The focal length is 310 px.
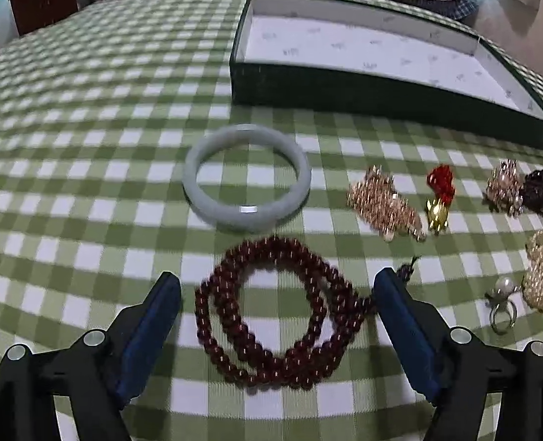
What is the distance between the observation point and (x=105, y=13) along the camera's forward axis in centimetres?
33.4

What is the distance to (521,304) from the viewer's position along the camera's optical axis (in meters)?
0.127

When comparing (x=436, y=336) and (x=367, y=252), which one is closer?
(x=436, y=336)

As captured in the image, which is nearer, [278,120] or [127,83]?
[278,120]

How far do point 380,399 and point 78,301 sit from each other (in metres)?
0.139

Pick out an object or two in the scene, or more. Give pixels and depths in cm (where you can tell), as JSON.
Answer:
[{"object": "gold rhinestone brooch", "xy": [383, 205], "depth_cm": 15.7}, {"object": "gold charm", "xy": [440, 198], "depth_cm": 16.0}, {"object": "dark red bead bracelet", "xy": [274, 371]}, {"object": "pale jade bangle", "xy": [247, 212]}, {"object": "green box", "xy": [373, 99], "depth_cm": 19.0}, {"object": "pearl ring", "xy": [503, 301]}]

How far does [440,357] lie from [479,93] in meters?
0.319

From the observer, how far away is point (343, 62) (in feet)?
0.819

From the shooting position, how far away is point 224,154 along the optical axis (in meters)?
0.174

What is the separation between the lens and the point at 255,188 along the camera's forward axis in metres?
0.161

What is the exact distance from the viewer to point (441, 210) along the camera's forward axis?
0.155m

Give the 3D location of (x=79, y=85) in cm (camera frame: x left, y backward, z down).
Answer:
(17.5, -21.4, -11.8)

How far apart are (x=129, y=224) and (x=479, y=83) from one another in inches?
15.11

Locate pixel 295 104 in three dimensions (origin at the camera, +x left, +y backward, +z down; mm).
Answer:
(-16, -198, -80)

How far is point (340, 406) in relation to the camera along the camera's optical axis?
103mm

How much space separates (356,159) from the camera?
179 mm

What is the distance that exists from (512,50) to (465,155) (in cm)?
175.7

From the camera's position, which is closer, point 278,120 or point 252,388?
point 252,388
